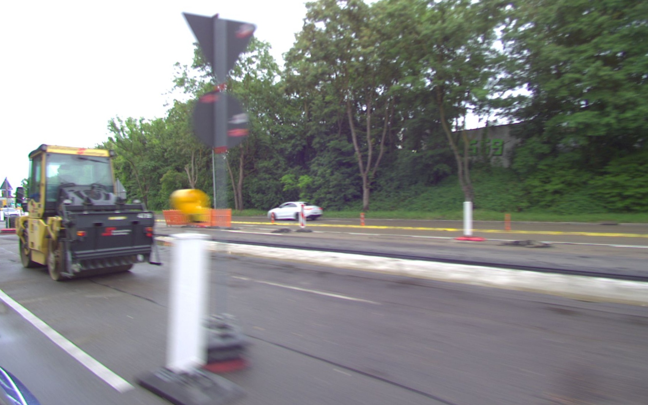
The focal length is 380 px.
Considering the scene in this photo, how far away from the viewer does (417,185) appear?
98.0ft

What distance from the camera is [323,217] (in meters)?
26.9

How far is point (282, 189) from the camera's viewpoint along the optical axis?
36.6 meters

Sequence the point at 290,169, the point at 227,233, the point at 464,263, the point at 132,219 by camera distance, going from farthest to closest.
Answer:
the point at 290,169 → the point at 227,233 → the point at 464,263 → the point at 132,219

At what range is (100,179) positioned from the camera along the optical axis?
30.5 feet

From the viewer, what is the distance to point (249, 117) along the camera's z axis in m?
3.93

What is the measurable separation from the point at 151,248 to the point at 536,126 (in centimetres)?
2293

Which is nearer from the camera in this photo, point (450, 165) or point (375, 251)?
point (375, 251)

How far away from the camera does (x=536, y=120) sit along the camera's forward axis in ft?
76.7

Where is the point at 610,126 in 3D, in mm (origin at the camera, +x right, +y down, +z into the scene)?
(13666, -3504, 18360)

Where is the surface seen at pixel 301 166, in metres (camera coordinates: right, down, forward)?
(-2.36, -3.58, 39.06)

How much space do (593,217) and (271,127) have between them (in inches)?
1193

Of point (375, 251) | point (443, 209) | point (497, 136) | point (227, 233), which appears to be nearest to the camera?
point (375, 251)

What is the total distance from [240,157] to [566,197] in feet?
108

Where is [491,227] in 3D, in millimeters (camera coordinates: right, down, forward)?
(7812, 1147, 17788)

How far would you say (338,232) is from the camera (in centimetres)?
1777

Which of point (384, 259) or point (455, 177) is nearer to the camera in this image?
point (384, 259)

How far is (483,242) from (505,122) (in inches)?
817

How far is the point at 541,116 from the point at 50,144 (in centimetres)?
2398

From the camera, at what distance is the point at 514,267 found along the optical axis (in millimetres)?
7910

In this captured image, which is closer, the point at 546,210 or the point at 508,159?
the point at 546,210

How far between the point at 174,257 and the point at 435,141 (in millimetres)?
19478

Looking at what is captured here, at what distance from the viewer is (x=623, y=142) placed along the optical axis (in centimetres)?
2406
